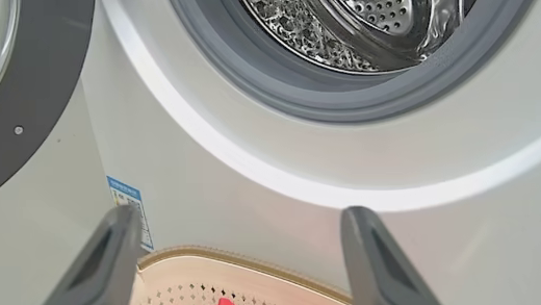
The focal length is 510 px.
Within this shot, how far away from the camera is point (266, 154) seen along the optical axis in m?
0.496

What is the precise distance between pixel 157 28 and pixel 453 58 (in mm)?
279

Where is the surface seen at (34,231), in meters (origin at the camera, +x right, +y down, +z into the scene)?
(-0.376, 0.122, 0.769)

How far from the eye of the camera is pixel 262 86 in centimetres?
46.6

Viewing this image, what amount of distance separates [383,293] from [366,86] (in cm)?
35.3

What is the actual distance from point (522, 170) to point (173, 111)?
1.057 ft

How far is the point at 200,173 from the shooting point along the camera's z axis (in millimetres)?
535

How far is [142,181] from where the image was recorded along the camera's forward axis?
599 millimetres

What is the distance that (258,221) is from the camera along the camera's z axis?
51.7cm

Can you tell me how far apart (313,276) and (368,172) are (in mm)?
127

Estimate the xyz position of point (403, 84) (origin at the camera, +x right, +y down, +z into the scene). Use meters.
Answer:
(0.095, -0.049, 0.392)

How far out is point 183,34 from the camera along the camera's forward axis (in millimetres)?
493

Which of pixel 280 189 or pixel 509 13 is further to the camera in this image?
pixel 280 189

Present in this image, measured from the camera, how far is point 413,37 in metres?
0.755

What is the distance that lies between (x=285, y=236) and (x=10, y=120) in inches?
10.90

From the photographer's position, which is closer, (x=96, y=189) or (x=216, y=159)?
(x=216, y=159)

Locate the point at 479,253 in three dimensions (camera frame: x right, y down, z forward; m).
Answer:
(0.159, 0.077, 0.402)

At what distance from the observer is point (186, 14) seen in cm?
47.7

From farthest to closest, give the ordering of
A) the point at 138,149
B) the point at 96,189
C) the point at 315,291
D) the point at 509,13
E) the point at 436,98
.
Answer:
the point at 96,189 → the point at 138,149 → the point at 315,291 → the point at 436,98 → the point at 509,13

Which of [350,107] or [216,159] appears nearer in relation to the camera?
[350,107]

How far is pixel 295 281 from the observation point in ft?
1.615

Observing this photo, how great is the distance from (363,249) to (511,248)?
333 millimetres

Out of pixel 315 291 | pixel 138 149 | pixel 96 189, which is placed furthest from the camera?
pixel 96 189
